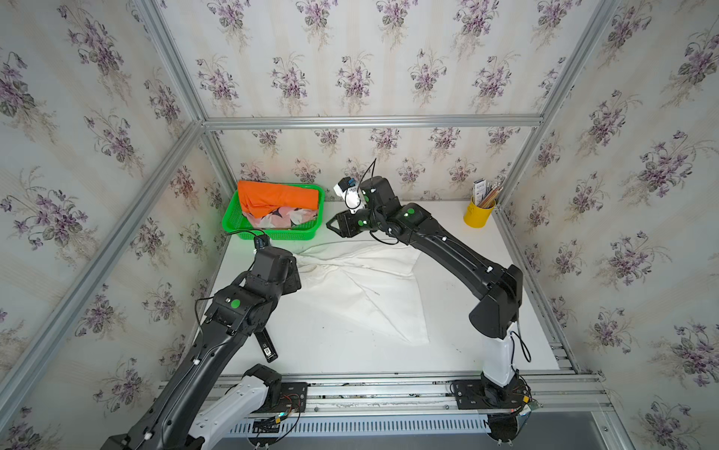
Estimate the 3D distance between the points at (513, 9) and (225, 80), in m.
0.87
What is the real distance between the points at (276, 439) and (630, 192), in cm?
109.5
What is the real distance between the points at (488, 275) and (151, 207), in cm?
80.9
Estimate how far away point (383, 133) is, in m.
1.05
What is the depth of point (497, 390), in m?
0.65
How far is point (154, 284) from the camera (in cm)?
77.5
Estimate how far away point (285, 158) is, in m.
1.12
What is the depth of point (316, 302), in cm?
94.3
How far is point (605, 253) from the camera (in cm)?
76.9
